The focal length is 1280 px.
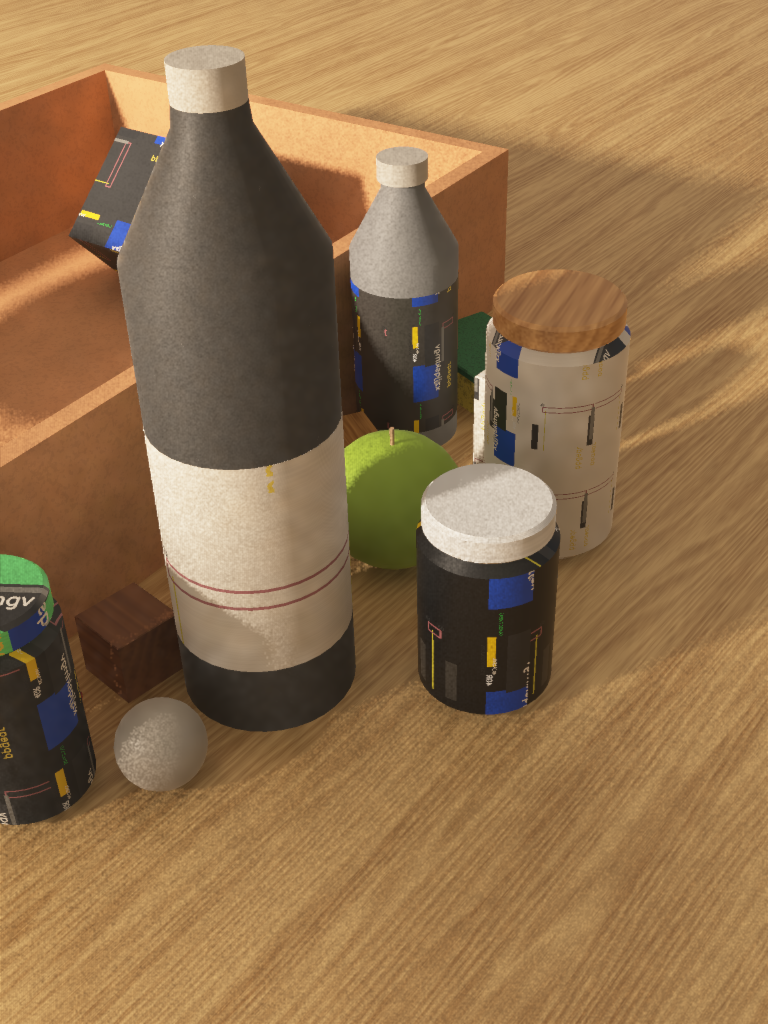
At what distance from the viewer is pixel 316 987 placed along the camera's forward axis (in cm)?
51.1

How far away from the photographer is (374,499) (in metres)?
0.678

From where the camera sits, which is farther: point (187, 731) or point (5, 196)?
point (5, 196)

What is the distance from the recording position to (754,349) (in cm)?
91.4

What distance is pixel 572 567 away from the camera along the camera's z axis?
721 mm

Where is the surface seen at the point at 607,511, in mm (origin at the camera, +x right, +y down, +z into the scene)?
(126, 0, 720)

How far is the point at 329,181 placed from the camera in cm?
100.7

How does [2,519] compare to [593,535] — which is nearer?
[2,519]

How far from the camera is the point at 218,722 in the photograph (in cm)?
63.1

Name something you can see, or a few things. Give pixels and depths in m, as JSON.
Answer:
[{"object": "bottle", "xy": [405, 303], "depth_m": 0.756}, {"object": "cube", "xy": [129, 641], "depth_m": 0.626}]

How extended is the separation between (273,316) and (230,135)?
6.9cm

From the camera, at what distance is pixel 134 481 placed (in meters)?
0.687

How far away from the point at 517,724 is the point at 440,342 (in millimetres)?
260

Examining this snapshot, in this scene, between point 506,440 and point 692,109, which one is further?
point 692,109

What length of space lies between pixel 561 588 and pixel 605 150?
665 mm

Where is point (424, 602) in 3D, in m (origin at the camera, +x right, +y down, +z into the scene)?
(0.019, 0.043, 0.605)

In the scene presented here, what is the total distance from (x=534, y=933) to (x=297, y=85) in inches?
43.55

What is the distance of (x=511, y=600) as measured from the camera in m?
0.581
